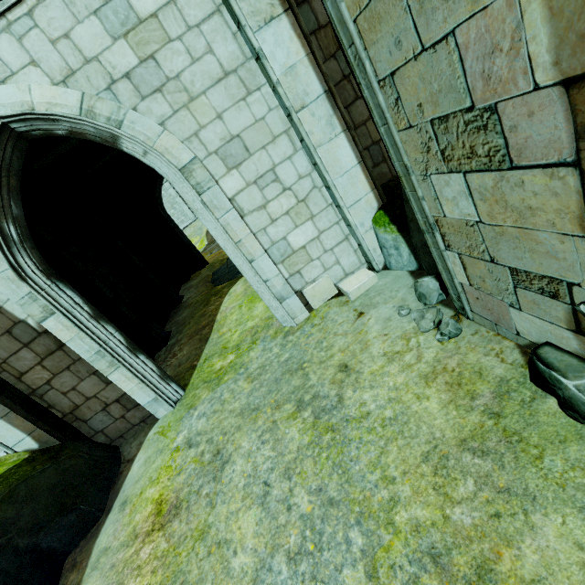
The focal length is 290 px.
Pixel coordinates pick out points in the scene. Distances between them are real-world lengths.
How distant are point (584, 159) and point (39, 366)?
268 inches

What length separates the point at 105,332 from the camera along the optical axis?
16.3ft

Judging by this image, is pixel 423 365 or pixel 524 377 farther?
pixel 423 365

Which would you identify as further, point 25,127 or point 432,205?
point 25,127

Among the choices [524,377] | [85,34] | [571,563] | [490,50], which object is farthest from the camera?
[85,34]

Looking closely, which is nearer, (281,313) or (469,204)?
(469,204)

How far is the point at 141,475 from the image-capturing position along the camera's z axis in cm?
451

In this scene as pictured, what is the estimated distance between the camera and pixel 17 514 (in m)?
3.88

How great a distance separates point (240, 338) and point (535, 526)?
5.46m

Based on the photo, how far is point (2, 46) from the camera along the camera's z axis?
350 centimetres

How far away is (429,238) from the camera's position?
10.3 ft

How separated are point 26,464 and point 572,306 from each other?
7.00m

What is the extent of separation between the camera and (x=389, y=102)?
7.54 ft

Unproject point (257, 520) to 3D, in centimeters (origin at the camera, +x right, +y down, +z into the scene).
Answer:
(-35, 226, 290)

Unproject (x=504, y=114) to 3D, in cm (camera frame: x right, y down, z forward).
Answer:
(114, -96, 157)

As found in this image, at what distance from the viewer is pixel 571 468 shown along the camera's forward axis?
1.96 meters

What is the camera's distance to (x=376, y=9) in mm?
1870

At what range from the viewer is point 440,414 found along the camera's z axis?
8.91ft

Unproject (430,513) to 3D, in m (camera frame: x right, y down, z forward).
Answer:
(1.03, 1.65, 2.19)

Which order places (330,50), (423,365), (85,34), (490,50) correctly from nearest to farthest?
(490,50) → (423,365) → (85,34) → (330,50)

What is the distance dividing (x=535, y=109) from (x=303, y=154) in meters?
3.64

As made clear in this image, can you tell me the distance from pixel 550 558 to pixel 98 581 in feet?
14.8

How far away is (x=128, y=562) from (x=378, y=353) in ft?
12.6
